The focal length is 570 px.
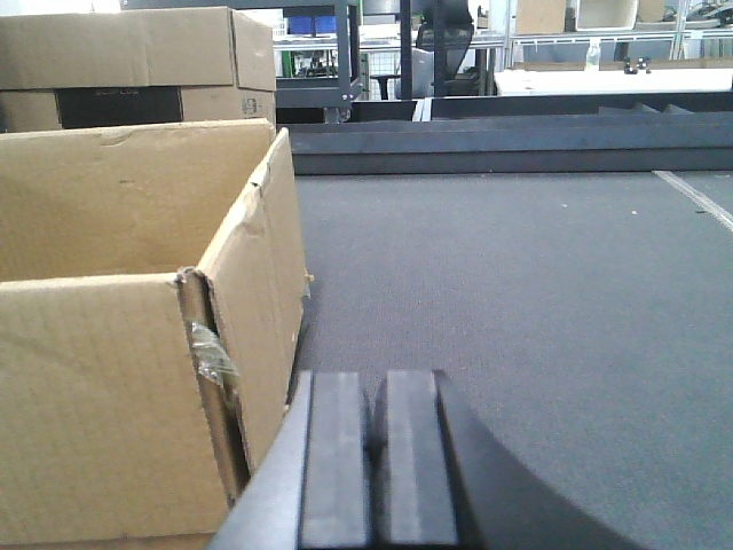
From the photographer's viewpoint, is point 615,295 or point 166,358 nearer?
point 166,358

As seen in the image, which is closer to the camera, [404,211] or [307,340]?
[307,340]

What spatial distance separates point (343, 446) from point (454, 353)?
43.0 centimetres

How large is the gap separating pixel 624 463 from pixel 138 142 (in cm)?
46.3

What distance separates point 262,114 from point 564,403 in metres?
0.810

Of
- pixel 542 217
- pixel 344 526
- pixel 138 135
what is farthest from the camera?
pixel 542 217

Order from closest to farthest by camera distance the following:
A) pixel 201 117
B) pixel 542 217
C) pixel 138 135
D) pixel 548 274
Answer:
pixel 138 135 → pixel 548 274 → pixel 542 217 → pixel 201 117

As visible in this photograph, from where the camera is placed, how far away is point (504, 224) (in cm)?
77.7

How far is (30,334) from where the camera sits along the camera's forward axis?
23.9 cm

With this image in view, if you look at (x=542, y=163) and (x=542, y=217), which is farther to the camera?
(x=542, y=163)

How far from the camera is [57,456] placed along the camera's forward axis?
26.7cm

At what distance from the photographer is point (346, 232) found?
2.545ft

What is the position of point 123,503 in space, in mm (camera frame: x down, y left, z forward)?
(122, 118, 280)

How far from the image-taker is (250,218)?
0.317m

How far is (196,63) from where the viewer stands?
0.966m

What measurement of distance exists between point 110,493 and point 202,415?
6.8cm

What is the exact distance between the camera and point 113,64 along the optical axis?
0.971 meters

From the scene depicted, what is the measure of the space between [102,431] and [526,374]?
0.329 m

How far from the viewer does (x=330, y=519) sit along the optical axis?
7.1cm

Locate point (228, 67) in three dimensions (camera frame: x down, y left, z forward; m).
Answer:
(-0.320, 0.231, 0.968)

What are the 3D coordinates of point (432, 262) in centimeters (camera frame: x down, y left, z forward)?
(0.9, -8.1, 67.7)

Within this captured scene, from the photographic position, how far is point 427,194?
2.950 ft
